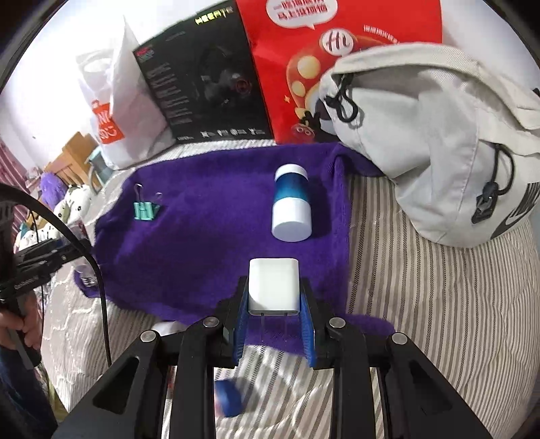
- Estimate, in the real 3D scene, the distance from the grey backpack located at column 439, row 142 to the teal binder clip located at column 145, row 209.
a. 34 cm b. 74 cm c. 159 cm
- a. 34 cm
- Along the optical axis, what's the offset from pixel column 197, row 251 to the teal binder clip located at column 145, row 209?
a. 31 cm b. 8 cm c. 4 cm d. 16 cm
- c. 4 cm
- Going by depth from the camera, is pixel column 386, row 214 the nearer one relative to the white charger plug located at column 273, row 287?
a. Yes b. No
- b. No
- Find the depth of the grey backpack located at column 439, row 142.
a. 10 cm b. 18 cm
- a. 10 cm
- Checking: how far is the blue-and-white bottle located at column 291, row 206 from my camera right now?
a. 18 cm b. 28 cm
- a. 18 cm
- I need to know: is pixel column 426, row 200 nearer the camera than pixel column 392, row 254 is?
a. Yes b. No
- a. Yes
